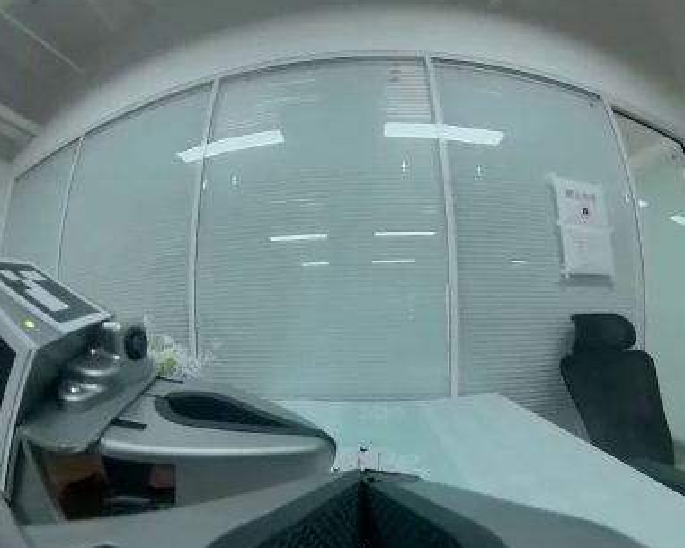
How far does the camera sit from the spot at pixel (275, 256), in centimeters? 110.9 centimeters.
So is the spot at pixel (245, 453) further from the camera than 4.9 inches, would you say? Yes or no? No.
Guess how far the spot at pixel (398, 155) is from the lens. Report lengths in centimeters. 114.4 centimeters.
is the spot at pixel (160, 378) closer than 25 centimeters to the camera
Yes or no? Yes.
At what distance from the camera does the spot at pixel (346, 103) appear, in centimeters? 122.3 centimeters.
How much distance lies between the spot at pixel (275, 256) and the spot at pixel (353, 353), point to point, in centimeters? 50.2 centimeters.
